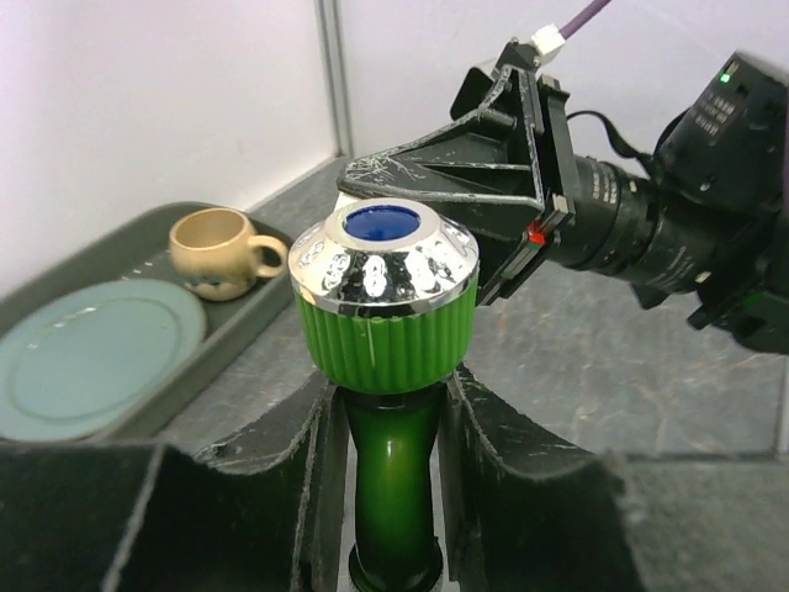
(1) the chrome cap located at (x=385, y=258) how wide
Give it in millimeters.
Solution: 39 millimeters
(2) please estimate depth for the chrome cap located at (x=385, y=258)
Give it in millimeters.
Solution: 92 millimeters
